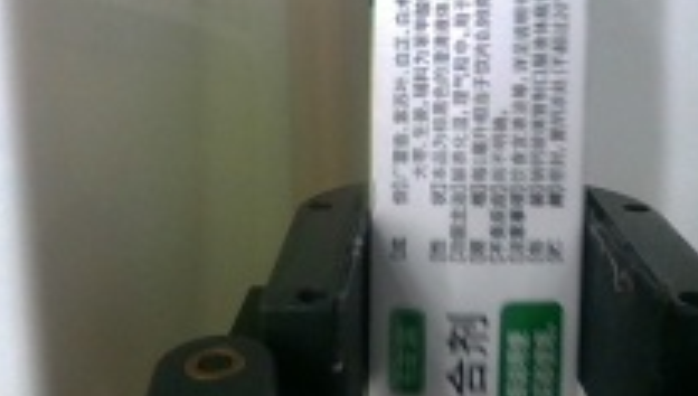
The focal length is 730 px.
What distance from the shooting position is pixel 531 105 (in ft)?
0.29

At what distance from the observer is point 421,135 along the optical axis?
9.2cm

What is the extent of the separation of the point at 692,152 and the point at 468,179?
0.376ft

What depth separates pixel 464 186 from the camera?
0.09 meters

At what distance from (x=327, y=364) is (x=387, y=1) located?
45 mm

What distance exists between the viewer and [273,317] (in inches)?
3.02

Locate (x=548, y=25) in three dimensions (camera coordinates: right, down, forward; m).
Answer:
(0.025, -0.021, 0.089)

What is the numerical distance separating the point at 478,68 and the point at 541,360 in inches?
1.48

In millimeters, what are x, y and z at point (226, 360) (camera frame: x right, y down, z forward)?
(-12, 17, 76)

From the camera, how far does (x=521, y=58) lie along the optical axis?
3.53 inches

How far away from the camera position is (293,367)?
0.08 metres

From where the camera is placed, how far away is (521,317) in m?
0.09

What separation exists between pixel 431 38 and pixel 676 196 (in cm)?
11.7

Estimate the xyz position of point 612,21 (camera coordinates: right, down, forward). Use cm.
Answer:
(6.7, -4.5, 18.1)

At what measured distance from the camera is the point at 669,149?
0.18 metres

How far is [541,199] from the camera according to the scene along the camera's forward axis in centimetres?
9.0
